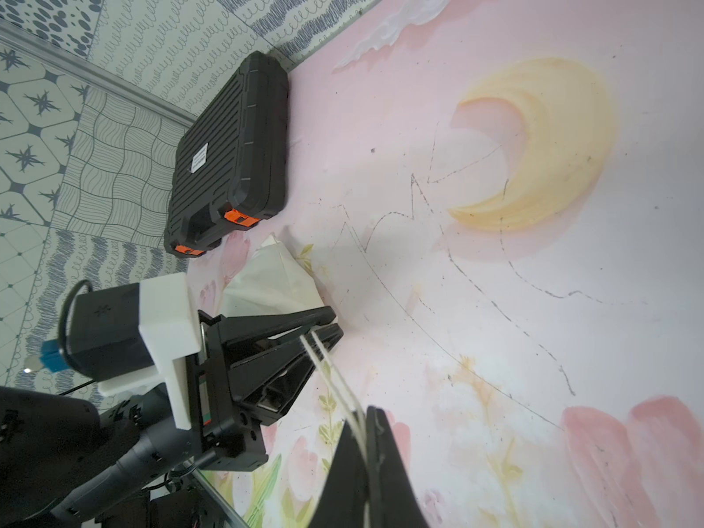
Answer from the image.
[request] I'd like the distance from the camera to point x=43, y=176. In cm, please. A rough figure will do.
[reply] Approx. 64 centimeters
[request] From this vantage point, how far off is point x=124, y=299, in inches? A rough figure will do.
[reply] Approx. 6 inches
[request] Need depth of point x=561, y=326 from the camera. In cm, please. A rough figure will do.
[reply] Approx. 22 centimeters
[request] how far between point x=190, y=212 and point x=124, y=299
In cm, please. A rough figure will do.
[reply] Approx. 51 centimeters
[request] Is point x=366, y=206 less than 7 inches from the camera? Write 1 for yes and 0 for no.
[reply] 0
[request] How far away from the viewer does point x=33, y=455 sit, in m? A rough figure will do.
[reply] Approx. 0.16 meters
